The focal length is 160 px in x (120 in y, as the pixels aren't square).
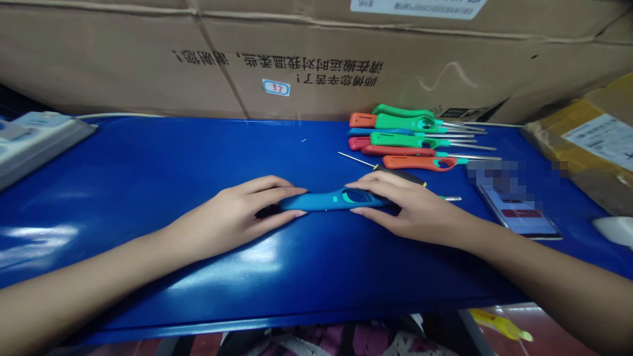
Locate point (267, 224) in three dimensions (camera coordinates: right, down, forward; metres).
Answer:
(-0.060, 0.069, 0.176)

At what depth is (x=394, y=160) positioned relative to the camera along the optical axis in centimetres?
26.6

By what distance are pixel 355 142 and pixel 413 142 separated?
0.336 ft

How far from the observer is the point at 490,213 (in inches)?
9.65

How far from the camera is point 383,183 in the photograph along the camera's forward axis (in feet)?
0.644

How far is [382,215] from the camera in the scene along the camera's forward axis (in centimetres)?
19.4

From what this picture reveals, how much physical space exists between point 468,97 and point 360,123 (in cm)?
21.4

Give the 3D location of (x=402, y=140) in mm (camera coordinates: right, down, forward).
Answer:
(142, -86, 279)

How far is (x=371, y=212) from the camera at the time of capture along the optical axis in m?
0.202

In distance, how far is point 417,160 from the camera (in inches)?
10.77

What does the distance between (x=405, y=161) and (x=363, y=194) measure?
11.2cm

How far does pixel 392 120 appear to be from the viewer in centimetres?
29.5

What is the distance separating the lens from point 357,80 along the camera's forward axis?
256 mm

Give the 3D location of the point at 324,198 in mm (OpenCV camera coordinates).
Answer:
(4, 36, 213)

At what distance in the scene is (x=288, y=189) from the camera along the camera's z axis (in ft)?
0.622

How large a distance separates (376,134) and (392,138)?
0.030m
